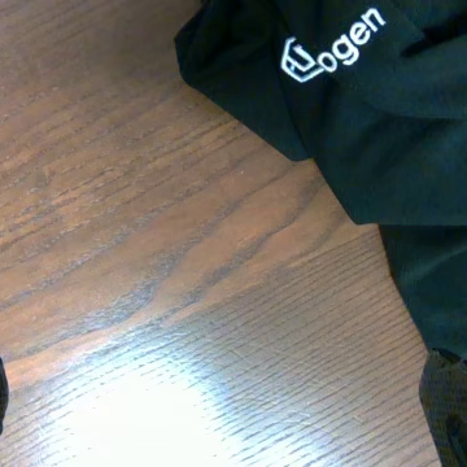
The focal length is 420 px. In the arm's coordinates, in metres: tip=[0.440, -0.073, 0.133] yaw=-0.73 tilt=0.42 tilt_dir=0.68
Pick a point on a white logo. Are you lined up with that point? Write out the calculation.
White logo: pixel (301, 66)
Where the gripper would land: (193, 291)
Offset right in the picture ≈ 0.051 m
Offset up in the picture ≈ 0.113 m
Picture right, in the arm's axes = (cos(yaw), sin(yaw)) = (cos(-0.73), sin(-0.73)) = (0.745, -0.667)
Picture up, in the arm's axes = (-sin(yaw), cos(yaw)) = (0.667, 0.745)
Move = offset right · picture right + offset up · picture up = 0.051 · (0.745, -0.667) + 0.113 · (0.667, 0.745) = (0.113, 0.050) m
New position = tip + move = (0.440, -0.073) + (0.113, 0.050) = (0.553, -0.023) m
Distance to move = √(0.113² + 0.050²) = 0.124 m
Lined up (within 0.02 m)? 0.124 ≥ 0.02, so no
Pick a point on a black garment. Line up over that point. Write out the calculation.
Black garment: pixel (461, 131)
Where the gripper would land: (193, 291)
Offset right in the picture ≈ 0.131 m
Offset up in the picture ≈ 0.084 m
Picture right, in the arm's axes = (cos(yaw), sin(yaw)) = (cos(-0.73), sin(-0.73)) = (0.745, -0.667)
Picture up, in the arm's axes = (-sin(yaw), cos(yaw)) = (0.667, 0.745)
Move = offset right · picture right + offset up · picture up = 0.131 · (0.745, -0.667) + 0.084 · (0.667, 0.745) = (0.154, -0.025) m
New position = tip + move = (0.440, -0.073) + (0.154, -0.025) = (0.594, -0.098) m
Distance to move = √(0.154² + (-0.025)²) = 0.156 m
Lined up before the move (within 0.02 m)? 0.156 ≥ 0.02, so no
